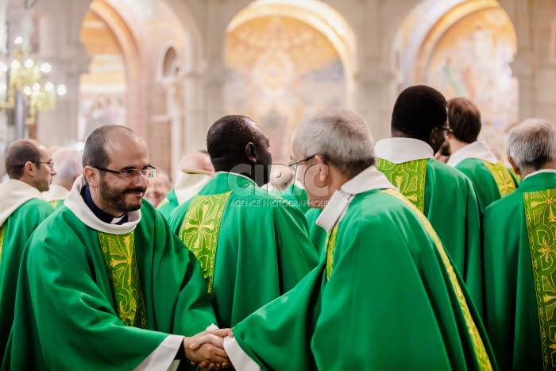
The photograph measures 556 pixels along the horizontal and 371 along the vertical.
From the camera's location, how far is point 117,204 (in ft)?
10.8

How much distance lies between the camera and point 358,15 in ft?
53.2

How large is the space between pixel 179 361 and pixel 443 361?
1298 mm

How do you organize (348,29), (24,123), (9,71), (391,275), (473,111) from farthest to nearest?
(348,29)
(24,123)
(9,71)
(473,111)
(391,275)

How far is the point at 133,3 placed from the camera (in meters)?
18.0

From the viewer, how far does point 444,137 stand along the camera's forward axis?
4.02 m

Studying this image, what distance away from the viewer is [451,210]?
3902 millimetres

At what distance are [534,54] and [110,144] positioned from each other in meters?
14.1

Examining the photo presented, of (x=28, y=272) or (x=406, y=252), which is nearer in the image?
(x=406, y=252)

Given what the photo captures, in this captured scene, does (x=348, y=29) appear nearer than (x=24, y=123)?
No

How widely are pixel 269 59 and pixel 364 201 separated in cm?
1571

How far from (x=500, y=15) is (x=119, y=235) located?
1653 centimetres

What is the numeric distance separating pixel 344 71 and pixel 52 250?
15.5 metres

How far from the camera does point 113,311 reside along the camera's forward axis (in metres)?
3.15

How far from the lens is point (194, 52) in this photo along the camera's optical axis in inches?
620

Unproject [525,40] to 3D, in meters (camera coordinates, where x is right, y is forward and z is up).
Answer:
(5.59, 15.45, 3.28)

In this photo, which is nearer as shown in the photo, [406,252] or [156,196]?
[406,252]

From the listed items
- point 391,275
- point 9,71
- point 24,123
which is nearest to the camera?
point 391,275

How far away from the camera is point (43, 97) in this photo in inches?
455

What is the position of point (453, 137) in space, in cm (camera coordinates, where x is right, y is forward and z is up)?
(123, 479, 33)

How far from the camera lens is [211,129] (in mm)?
3713

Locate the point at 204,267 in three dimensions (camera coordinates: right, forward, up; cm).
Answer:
(-40, 369, -44)

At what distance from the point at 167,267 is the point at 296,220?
2.44ft
